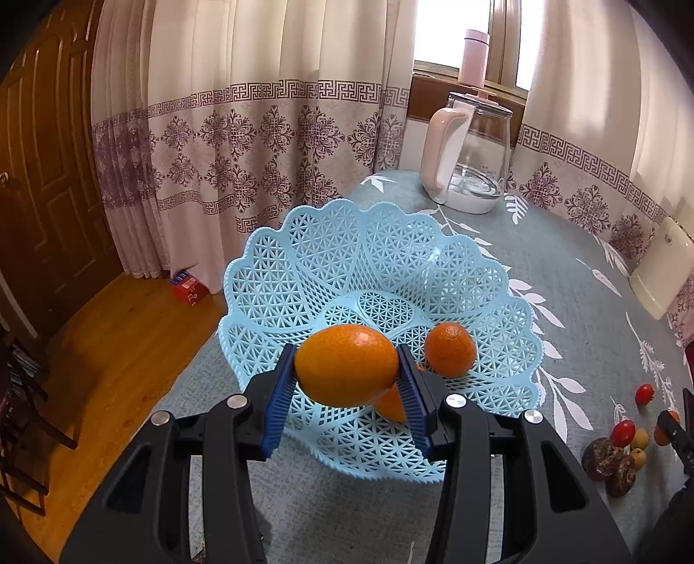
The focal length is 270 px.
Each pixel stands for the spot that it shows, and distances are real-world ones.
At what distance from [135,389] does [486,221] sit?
4.112ft

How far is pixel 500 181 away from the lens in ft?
1.34

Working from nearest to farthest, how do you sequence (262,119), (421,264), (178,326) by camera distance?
(421,264) < (262,119) < (178,326)

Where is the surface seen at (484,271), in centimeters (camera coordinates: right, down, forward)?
(12.1, -1.1, 20.9)

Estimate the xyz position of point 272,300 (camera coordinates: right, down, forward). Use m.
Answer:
(-0.048, 0.011, 0.173)

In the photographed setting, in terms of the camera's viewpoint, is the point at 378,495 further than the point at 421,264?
No

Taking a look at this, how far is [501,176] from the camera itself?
0.40 metres

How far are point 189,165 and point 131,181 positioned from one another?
365 millimetres

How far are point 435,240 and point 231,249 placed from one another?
0.94 metres

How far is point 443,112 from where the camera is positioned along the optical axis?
0.946 ft

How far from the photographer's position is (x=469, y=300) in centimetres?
21.3

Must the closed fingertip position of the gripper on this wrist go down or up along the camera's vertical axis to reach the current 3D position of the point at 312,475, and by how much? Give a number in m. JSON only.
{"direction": "down", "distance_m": 0.074}

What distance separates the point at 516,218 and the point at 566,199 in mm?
254

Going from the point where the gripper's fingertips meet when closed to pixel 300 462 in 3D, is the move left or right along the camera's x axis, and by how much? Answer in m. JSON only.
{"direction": "left", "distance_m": 0.025}

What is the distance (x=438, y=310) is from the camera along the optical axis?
22.2 cm

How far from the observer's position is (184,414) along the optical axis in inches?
5.45

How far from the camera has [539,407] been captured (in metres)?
0.16

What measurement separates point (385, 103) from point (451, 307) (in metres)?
0.52

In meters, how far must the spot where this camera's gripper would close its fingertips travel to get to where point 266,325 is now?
0.06

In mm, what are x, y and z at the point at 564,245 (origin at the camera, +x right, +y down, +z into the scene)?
(389, -68, 349)

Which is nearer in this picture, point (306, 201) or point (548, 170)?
point (548, 170)

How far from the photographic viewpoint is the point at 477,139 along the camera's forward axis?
33.6 cm

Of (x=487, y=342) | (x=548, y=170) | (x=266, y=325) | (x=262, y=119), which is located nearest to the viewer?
(x=266, y=325)

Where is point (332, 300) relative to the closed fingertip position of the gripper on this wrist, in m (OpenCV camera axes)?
(-0.009, -0.022, 0.083)

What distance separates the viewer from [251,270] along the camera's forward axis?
160 millimetres

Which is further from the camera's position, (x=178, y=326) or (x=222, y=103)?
(x=178, y=326)

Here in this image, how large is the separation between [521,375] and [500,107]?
1.262 feet
